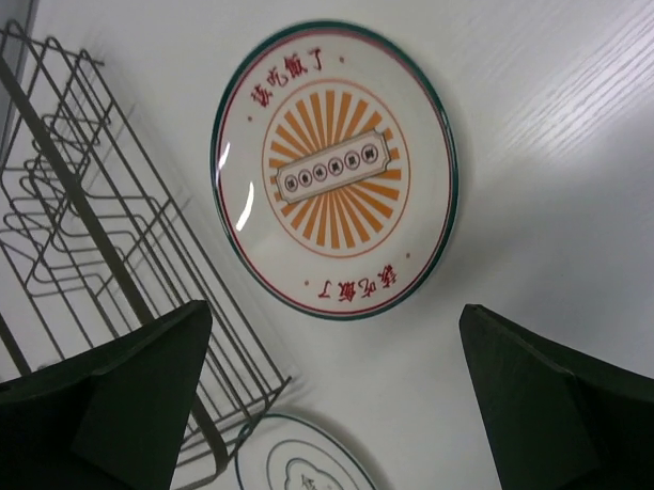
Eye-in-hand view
the spot at pixel <438, 166> further than 19 inches from cam
(Y/N) -> N.
the spot at pixel <42, 34> further than 30 inches from cam
(Y/N) -> N.
the spot at pixel <239, 114> further than 29 inches from cam
(Y/N) -> N.
the spot at pixel <200, 147> further than 10 inches from cam
(Y/N) -> Y.
the spot at pixel <545, 140> further than 20 inches from cam
(Y/N) -> N.
the spot at pixel <562, 30> further than 4 inches from cam
(Y/N) -> Y.
Quick one: depth of the spot at pixel <593, 123>? [inches] -> It's about 8.3 inches away.
Please determine how far apart the spot at pixel <562, 30> and the spot at pixel <545, 140> are. [inches] -> My estimate is 2.1 inches.
